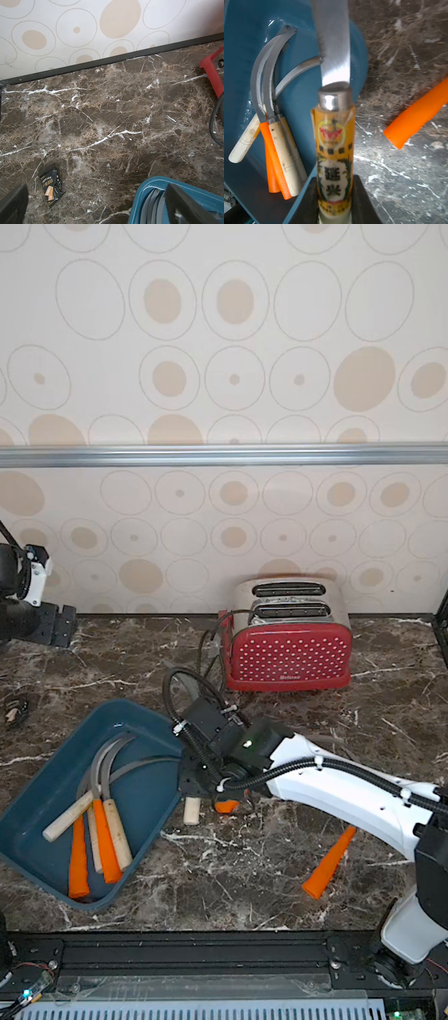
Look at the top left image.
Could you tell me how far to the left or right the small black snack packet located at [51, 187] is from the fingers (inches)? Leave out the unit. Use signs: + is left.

4.2

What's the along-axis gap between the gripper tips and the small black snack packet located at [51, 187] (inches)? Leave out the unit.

6.1

